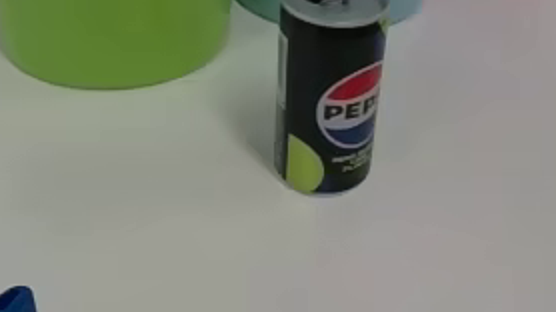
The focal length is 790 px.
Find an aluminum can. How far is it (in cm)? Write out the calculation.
Pixel: (329, 85)
Edges: (279, 86), (379, 89)
Size in the image = sqrt((379 - 279)**2 + (89 - 86)**2) = 100 px
Real size ~ 4.9 cm
Distance = focal length * real size / size in the image = 790 * 4.9 / 100 = 38.7 cm
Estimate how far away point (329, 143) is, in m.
0.389
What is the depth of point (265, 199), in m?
0.402
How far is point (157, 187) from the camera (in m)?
0.405
